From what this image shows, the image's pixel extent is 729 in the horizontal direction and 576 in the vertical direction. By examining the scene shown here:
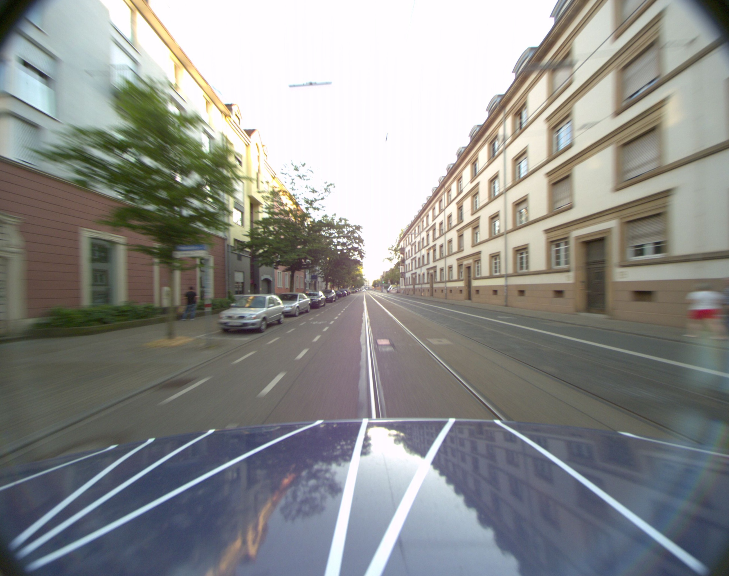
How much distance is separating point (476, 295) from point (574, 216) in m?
12.4

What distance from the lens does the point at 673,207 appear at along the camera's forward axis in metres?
8.75

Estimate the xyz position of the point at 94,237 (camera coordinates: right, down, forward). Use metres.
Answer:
(-10.61, -2.09, 9.99)

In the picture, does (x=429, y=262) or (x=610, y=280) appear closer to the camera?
(x=610, y=280)

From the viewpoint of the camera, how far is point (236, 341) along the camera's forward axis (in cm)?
872

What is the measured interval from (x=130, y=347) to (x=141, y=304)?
18.9 ft

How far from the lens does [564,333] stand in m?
8.92

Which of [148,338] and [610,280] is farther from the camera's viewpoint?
[610,280]

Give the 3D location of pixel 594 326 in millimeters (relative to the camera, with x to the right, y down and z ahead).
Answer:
(8925, 1409, 9998)

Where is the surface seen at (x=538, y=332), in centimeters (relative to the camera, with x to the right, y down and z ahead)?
(620, 151, 918)

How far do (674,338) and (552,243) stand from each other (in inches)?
322

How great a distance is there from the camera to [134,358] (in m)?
6.63

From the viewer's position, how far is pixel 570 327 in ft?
34.7

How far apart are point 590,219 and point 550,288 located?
13.8ft

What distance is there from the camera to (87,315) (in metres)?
8.99

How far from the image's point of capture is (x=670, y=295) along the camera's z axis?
891 centimetres

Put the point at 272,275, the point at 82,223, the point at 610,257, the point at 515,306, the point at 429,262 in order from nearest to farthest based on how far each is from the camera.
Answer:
1. the point at 82,223
2. the point at 610,257
3. the point at 515,306
4. the point at 272,275
5. the point at 429,262

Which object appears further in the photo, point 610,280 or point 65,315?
point 610,280

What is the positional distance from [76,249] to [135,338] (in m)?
4.10

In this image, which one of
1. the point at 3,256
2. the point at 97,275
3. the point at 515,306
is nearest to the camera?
the point at 3,256

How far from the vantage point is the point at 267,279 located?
28.6 m

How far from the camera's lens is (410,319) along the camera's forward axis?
13.2 metres

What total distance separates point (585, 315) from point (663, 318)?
3.26m
